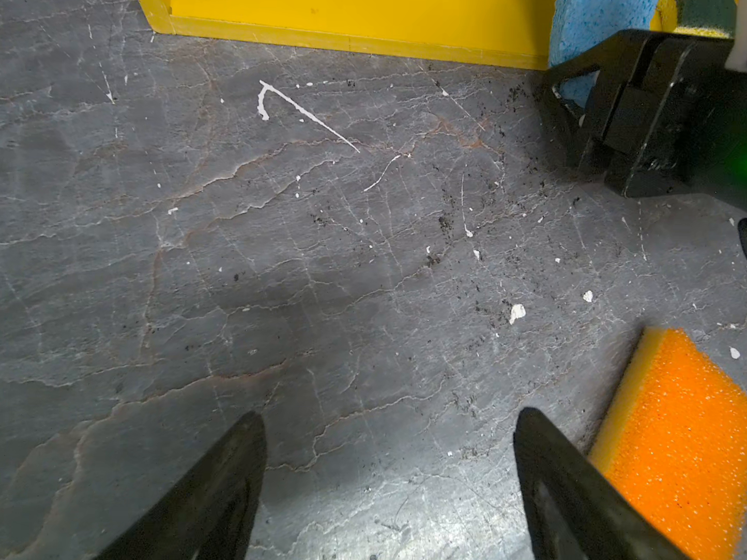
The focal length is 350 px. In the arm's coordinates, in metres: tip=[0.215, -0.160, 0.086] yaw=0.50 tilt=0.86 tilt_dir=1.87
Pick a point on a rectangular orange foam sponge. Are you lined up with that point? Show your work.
Rectangular orange foam sponge: at (677, 450)
Spot straight below the gripper: (351, 415)
Offset right in the image ≈ 0.164 m
Offset up in the image ≈ -0.018 m
Image right, in the arm's axes = (cos(yaw), sin(yaw)) = (cos(0.50), sin(0.50)) = (0.878, 0.479)
Image up, in the arm's axes = (-sin(yaw), cos(yaw)) = (-0.479, 0.878)
Move = offset right × image right + offset up × image up = 0.164 × (0.878, 0.479) + (-0.018) × (-0.479, 0.878) = (0.153, 0.063) m
Target = tip + move = (0.215, -0.160) + (0.153, 0.063) = (0.368, -0.097) m
Distance to move = √(0.153² + 0.063²) = 0.165 m
Lined up (within 0.02 m)? 0.165 ≥ 0.02, so no
